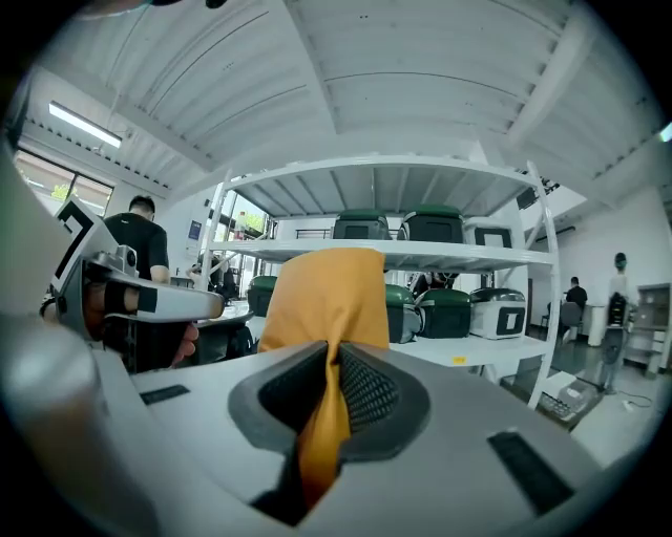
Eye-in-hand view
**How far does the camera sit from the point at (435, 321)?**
68.2 centimetres

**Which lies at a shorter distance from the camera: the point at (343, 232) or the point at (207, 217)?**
the point at (343, 232)

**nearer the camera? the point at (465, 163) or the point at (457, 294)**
the point at (465, 163)

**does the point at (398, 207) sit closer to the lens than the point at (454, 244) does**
no

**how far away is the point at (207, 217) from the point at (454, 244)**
537.0 centimetres

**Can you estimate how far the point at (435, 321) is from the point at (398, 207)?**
81.0 centimetres

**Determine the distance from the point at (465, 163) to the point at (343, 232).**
70.7 centimetres

